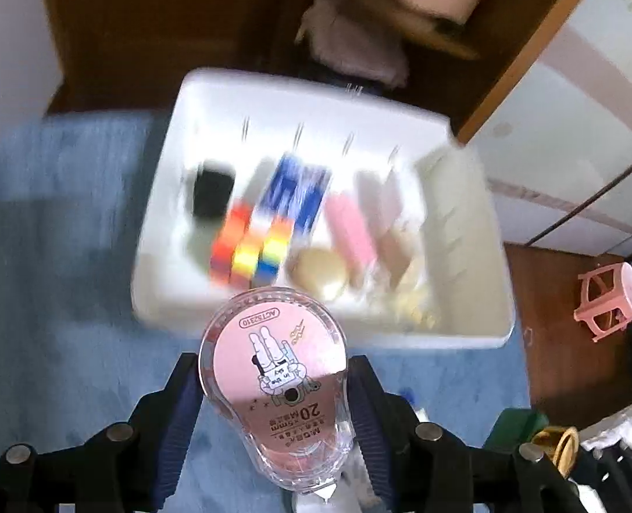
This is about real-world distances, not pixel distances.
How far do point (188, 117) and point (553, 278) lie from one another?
1.64m

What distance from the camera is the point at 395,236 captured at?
1.099 ft

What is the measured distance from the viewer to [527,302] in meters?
1.27

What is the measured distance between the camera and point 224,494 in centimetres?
23.5

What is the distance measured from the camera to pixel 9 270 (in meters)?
0.25

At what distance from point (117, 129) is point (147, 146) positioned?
4.9 centimetres

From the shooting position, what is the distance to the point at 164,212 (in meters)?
0.27

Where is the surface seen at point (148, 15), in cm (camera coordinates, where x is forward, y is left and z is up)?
(91.0, 53.1, 83.1)

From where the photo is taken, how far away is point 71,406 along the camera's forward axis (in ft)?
0.74

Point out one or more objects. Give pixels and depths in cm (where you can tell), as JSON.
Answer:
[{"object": "blue-covered bench", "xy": [49, 349], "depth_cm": 23.7}, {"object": "white plastic bin", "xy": [463, 332]}]

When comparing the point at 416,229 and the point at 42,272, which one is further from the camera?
the point at 416,229

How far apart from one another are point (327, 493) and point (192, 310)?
0.19 meters

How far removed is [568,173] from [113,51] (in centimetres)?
159.6

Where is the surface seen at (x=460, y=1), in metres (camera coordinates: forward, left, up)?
(0.560, -0.317, 0.527)

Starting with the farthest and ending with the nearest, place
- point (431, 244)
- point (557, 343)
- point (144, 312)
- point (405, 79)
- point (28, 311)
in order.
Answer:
1. point (557, 343)
2. point (405, 79)
3. point (431, 244)
4. point (28, 311)
5. point (144, 312)

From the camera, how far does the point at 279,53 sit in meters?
1.13

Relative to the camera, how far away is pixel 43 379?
22.5cm

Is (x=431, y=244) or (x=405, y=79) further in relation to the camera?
(x=405, y=79)
